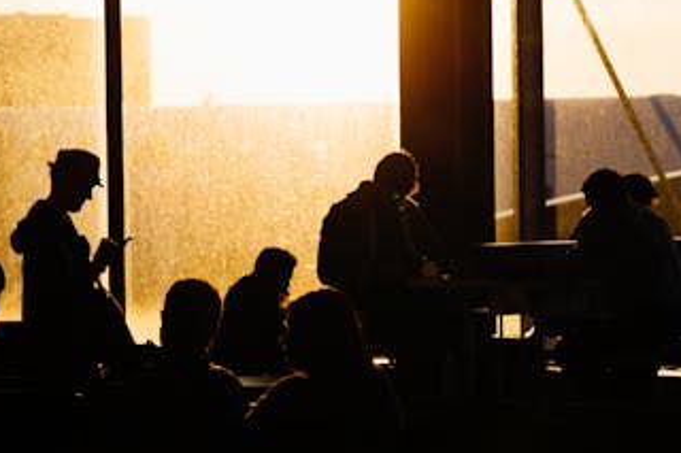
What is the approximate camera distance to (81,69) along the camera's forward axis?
1499cm

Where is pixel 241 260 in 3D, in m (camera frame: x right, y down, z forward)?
(-0.66, 0.23, 15.11)

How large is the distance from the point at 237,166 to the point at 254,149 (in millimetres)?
161

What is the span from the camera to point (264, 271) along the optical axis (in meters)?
10.2

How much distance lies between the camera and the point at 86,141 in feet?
49.2

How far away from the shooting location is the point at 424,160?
1494cm

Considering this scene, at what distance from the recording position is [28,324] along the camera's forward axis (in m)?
8.84

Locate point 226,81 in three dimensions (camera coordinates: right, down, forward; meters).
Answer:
(-0.76, -0.96, 14.93)

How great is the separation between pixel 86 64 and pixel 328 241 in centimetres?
330

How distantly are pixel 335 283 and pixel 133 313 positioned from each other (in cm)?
313

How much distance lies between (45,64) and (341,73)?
6.41 ft

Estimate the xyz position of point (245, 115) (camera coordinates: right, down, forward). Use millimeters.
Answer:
(-631, -738, 14982)

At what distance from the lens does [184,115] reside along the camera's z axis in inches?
591

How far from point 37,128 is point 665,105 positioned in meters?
4.14

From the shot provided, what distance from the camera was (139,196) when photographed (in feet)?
49.3

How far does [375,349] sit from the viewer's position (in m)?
12.8

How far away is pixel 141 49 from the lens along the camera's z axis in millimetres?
15002

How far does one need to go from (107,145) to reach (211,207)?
805 mm
